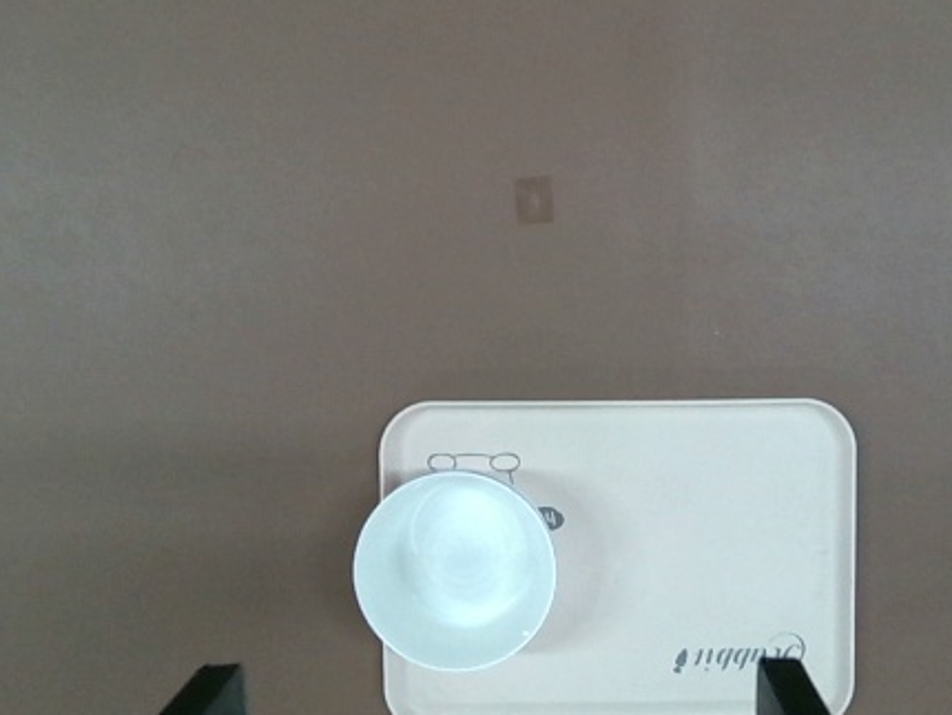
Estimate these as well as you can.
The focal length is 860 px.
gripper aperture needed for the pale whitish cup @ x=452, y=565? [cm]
11.8

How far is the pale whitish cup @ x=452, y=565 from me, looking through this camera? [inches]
21.4

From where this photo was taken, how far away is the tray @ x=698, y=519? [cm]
55.9

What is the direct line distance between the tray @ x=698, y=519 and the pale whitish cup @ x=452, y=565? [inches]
6.3

